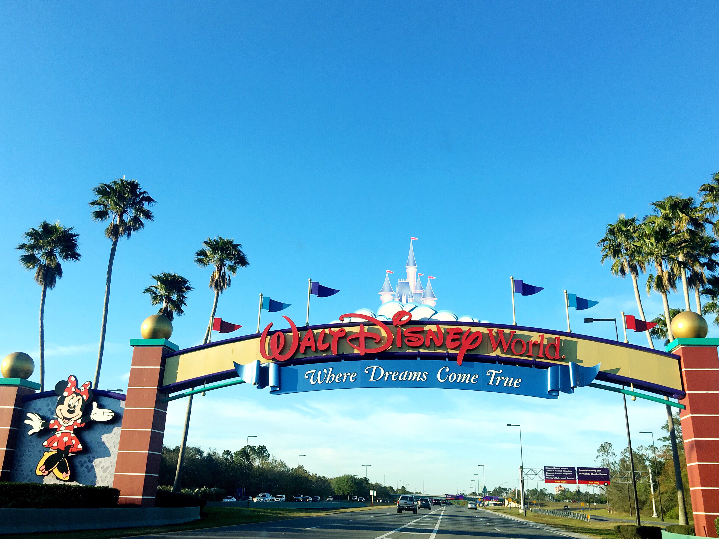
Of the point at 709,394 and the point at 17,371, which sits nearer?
the point at 709,394

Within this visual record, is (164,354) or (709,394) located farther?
(164,354)

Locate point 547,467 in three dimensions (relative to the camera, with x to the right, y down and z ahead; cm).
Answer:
(2739, 2900, 7876)

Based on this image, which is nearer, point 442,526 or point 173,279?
point 442,526

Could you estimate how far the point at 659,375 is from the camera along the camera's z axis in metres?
23.8

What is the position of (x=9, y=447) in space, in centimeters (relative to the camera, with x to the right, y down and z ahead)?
(-1791, 911, 2792)

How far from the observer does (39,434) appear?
28324mm

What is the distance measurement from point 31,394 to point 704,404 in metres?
33.3

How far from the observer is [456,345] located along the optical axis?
86.1 feet

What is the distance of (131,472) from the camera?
2556 centimetres

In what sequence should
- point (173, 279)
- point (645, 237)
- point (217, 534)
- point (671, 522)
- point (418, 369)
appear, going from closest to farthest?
1. point (217, 534)
2. point (418, 369)
3. point (645, 237)
4. point (173, 279)
5. point (671, 522)

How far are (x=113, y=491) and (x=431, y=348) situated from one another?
52.1 feet

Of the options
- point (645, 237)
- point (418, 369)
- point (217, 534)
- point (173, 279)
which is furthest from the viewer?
point (173, 279)

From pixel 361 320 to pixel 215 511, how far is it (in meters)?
17.8

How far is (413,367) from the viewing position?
26.6 metres

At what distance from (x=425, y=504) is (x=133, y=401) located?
59215 millimetres

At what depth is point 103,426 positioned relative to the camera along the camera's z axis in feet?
90.8

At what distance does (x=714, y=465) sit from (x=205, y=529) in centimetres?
2107

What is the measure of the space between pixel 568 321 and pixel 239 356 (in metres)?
16.7

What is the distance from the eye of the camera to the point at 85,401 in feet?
92.6

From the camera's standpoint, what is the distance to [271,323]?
27.6 metres

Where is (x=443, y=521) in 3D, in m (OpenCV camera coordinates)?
(6.07, 18.18, 38.97)

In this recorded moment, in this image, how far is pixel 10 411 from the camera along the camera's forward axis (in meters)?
28.4
